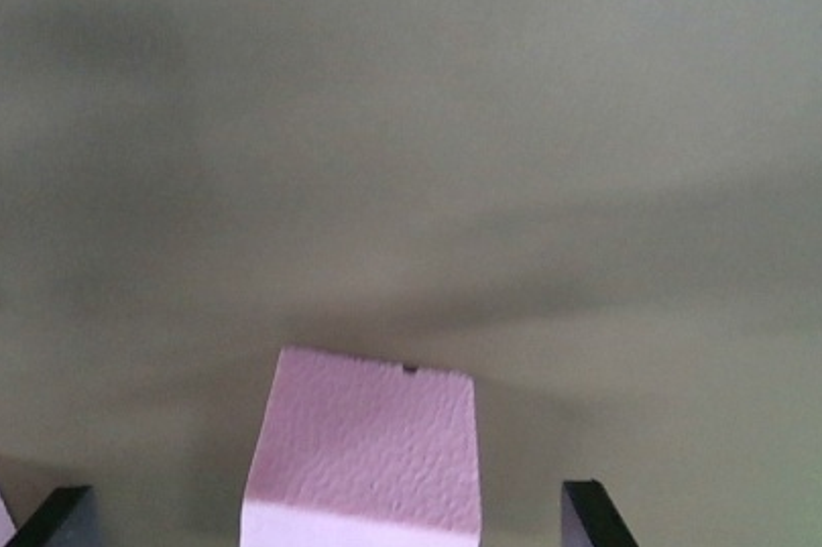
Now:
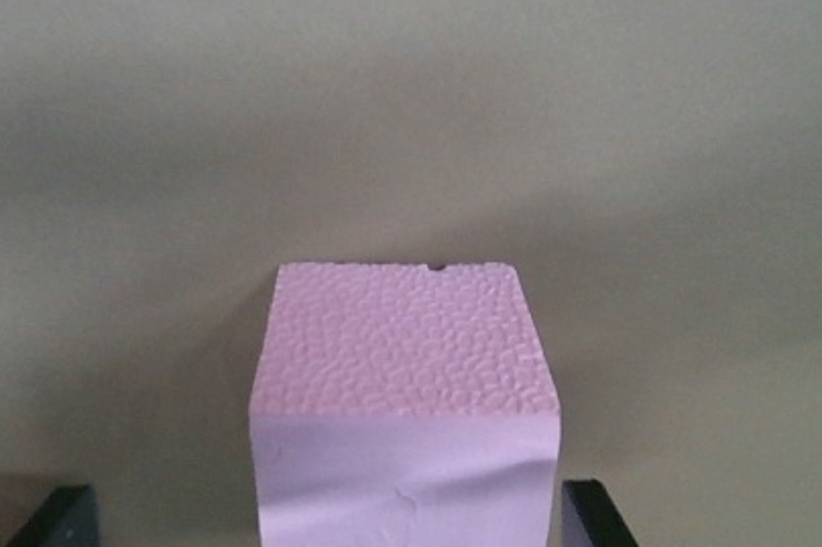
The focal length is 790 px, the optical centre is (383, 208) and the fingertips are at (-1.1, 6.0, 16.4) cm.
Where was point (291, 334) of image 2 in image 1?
[283, 425]
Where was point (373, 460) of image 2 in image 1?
out of view
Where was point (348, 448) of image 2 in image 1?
[315, 536]
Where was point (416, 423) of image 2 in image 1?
[369, 527]
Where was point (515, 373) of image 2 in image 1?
[453, 492]
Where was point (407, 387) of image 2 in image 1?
[368, 493]
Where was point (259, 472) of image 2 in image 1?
[245, 541]
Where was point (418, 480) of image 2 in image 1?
out of view
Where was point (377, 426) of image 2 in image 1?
[339, 524]
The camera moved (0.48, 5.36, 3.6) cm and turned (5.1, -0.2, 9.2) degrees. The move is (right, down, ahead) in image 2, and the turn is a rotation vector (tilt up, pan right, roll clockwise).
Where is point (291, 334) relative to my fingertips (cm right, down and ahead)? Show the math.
Same point in image 1: (283, 425)
Lens distortion: small
With the camera's turn undone = (283, 425) rotated by (-5.1, 0.2, -9.2) degrees = (326, 516)
Disparity in y = 516 − 334 = 182 px
Pixels from centre = 516 − 208 = 308 px
Depth = (focal length × move down − pixels from centre × move ahead) ÷ disparity = (790 × 5.36 − 308 × 3.6) ÷ 182 = (4234.4 − 1108.8) ÷ 182 = 3125.6 ÷ 182 = 17.2 cm
Right of the camera = (x − centre x) × depth ÷ focal length = (291 − 383) × 17.2 ÷ 790 = -2.0 cm
Down from the camera = (y − centre y) × depth ÷ focal length = (334 − 208) × 17.2 ÷ 790 = 2.7 cm
From the fingertips = (right, down, depth) − fingertips = (-2.0, 2.7, 17.2) − (-1.1, 6.0, 16.4) = (-0.9, -3.3, 0.8) cm
If I closed now, would that point be between the fingertips? no
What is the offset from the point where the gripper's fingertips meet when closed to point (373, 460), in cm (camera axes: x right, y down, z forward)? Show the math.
Same point in image 1: out of view, so can't triangulate
Estimated depth ≈ 14.8 cm
Right of the camera = (x − centre x) × depth ÷ focal length = (373 − 383) × 14.8 ÷ 790 = -0.2 cm
Down from the camera = (y − centre y) × depth ÷ focal length = (460 − 208) × 14.8 ÷ 790 = 4.7 cm
From the fingertips = (right, down, depth) − fingertips = (-0.2, 4.7, 14.8) − (-1.1, 6.0, 16.4) = (0.9, -1.3, -1.6) cm
If I closed now, would that point be between the fingertips? maybe
